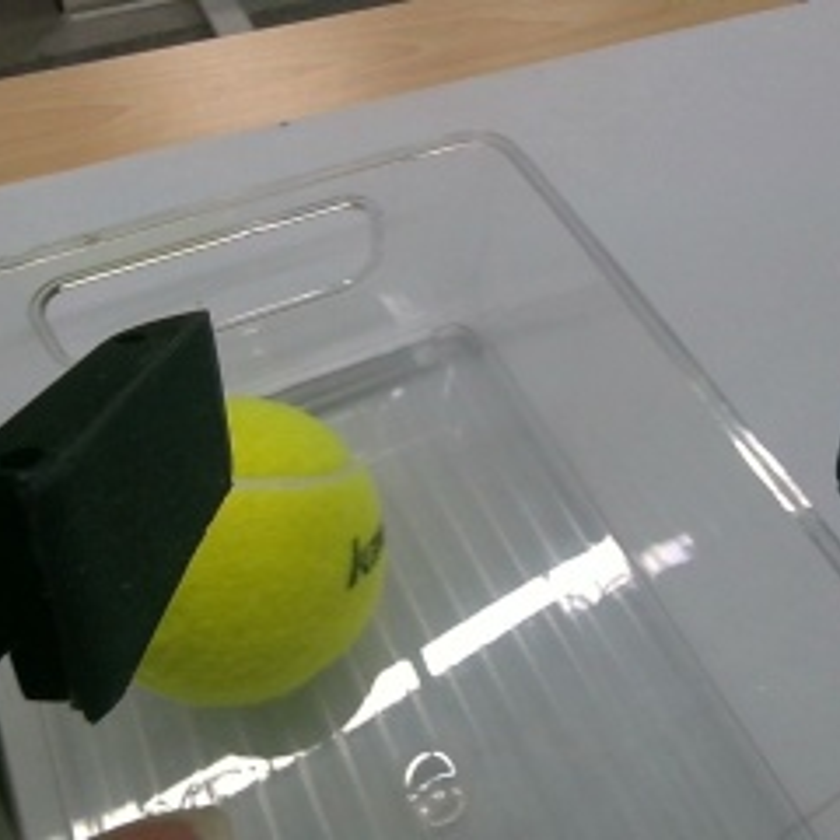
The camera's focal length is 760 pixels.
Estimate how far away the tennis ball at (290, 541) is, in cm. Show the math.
Real span ≈ 5.9 cm
Opposite edges: (235, 704), (328, 429)
Span in pixels = √((328 − 235)² + (704 − 429)²) = 290 px
Depth = focal length × real span ÷ span in pixels = 760 × 5.9 ÷ 290 = 15.5 cm
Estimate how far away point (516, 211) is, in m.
0.291
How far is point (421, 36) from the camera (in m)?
0.389
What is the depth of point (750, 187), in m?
0.314
